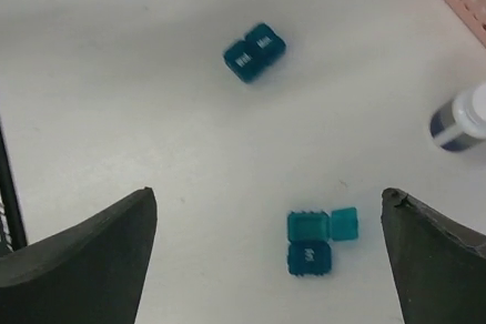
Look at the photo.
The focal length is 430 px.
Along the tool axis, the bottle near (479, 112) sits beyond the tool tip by 170mm.
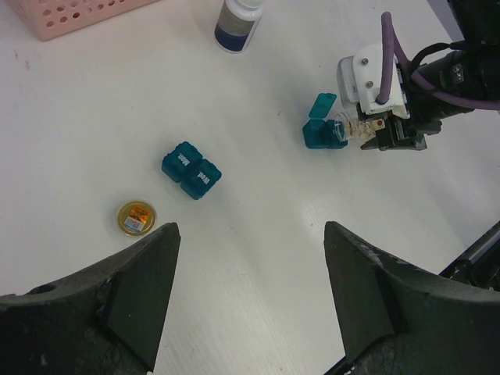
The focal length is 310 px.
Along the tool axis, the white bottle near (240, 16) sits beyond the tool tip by 316mm.
